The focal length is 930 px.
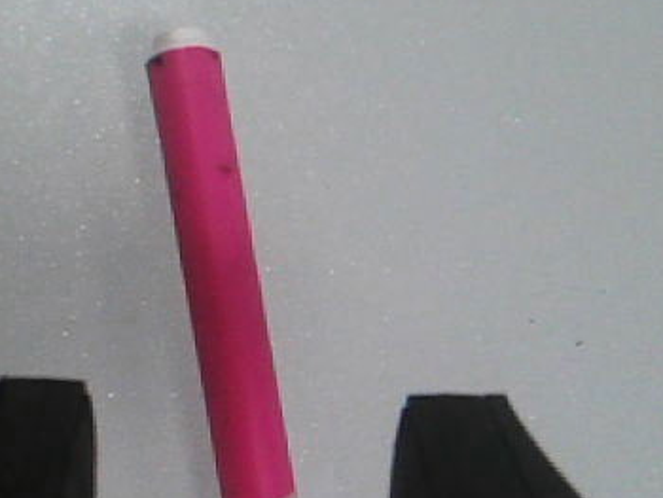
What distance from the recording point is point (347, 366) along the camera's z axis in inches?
7.90

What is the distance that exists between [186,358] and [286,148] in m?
0.05

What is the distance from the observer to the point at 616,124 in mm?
214

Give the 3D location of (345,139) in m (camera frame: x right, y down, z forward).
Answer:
(0.003, -0.024, 0.204)

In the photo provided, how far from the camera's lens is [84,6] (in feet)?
0.65

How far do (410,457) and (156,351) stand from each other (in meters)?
0.10

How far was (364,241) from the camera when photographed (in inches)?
8.00

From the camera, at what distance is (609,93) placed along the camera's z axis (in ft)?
0.70

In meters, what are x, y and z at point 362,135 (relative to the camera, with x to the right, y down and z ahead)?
(0.007, -0.025, 0.205)

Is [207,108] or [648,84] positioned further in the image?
[648,84]

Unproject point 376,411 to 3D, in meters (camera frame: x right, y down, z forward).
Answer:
(0.009, 0.035, 0.201)

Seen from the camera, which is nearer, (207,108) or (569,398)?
(207,108)

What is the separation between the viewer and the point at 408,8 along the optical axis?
0.685 ft

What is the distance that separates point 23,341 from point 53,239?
0.073 feet

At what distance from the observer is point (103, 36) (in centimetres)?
19.8

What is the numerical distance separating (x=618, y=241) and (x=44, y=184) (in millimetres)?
126

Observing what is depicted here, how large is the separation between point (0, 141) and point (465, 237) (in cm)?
10.2

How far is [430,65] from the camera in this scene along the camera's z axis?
20.9cm

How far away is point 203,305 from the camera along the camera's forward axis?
18.5 cm

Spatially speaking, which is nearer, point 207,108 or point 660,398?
point 207,108

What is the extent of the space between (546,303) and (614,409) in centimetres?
2.7
